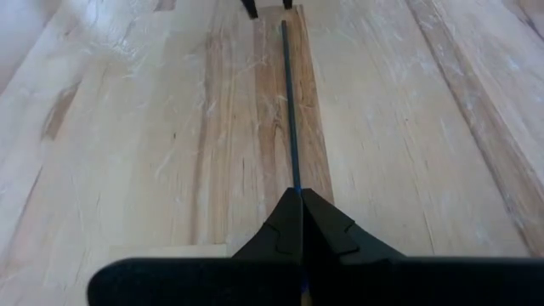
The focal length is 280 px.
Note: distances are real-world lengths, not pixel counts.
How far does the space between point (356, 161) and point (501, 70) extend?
91 millimetres

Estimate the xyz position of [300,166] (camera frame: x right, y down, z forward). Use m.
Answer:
(0.010, 0.004, 0.112)

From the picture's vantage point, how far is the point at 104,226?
0.10 meters

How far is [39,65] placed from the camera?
0.15m

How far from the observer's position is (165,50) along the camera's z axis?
0.489 feet

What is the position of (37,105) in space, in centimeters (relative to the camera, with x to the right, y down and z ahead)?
(-11.6, -2.4, 13.3)

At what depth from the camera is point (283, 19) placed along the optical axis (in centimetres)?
15.8

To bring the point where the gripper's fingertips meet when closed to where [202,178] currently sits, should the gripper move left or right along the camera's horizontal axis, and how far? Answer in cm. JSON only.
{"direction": "left", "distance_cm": 4.0}

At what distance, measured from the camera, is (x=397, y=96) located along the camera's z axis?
0.417 ft

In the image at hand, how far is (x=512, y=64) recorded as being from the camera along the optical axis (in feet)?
0.44

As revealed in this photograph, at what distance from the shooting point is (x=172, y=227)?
0.10 meters

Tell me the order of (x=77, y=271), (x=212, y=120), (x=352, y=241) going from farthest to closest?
(x=212, y=120) > (x=77, y=271) > (x=352, y=241)

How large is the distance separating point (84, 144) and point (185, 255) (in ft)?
0.23

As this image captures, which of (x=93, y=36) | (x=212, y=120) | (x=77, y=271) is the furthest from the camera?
(x=93, y=36)

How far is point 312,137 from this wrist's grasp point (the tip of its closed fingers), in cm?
2.8

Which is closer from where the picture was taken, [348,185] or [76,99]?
[348,185]

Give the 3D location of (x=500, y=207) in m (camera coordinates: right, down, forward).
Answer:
(0.083, 0.019, 0.100)

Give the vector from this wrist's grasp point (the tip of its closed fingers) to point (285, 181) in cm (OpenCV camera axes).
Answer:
(-0.6, -0.8, 0.0)

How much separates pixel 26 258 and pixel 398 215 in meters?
0.14

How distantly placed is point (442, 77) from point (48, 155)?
0.18 metres

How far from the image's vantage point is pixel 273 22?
15.7 centimetres

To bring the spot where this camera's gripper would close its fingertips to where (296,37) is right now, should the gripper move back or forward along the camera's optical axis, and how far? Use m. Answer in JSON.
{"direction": "forward", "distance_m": 0.040}

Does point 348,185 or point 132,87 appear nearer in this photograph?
point 348,185

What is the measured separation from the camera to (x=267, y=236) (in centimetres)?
6.7

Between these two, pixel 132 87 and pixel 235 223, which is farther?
pixel 132 87

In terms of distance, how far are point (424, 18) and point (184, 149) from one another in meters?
0.15
